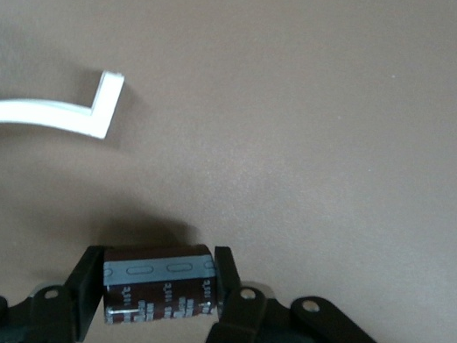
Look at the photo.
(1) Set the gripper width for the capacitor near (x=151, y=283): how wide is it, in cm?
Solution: about 3 centimetres
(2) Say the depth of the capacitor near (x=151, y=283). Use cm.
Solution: about 13 centimetres
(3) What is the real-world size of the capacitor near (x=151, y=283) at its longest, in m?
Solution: about 0.04 metres
